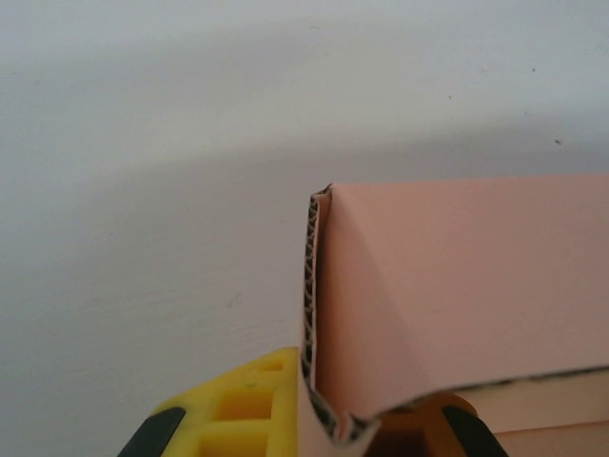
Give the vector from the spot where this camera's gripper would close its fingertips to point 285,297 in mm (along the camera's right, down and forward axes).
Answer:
(-8, -10, 43)

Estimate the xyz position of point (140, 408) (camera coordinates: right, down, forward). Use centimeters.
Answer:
(-5.2, 5.8, 11.8)

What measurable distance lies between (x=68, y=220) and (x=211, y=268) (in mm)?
56

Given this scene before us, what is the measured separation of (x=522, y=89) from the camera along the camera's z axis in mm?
184

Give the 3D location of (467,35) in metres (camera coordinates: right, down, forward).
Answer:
(0.087, -0.101, 0.193)

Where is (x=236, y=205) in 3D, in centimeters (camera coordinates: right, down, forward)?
(-2.5, -0.9, 14.6)

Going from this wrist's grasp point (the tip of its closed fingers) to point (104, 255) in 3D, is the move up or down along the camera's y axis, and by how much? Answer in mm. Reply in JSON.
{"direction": "up", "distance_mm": 25}

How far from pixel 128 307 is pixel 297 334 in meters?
0.06

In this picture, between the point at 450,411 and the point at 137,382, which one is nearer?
the point at 450,411

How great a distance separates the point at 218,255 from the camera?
138mm

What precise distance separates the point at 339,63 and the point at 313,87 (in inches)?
0.78

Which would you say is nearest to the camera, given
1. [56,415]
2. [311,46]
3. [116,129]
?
[56,415]

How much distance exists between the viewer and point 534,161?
0.557 ft

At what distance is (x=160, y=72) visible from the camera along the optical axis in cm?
16.4

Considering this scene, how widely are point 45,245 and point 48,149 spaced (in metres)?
0.04

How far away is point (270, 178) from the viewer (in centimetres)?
15.2

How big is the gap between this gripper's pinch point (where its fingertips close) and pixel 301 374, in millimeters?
18

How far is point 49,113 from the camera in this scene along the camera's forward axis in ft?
0.50

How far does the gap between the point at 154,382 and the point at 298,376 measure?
0.07m

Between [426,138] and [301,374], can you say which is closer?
[301,374]

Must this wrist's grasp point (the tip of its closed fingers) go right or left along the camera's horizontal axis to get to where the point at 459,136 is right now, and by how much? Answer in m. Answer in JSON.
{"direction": "right", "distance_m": 0.070}

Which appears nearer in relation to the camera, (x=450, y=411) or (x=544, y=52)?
(x=450, y=411)

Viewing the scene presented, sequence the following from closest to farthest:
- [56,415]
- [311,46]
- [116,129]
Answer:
[56,415] → [116,129] → [311,46]

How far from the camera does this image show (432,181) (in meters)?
0.16

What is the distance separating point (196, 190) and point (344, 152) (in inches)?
2.51

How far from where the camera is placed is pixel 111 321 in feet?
0.41

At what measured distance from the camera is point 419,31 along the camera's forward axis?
0.19 m
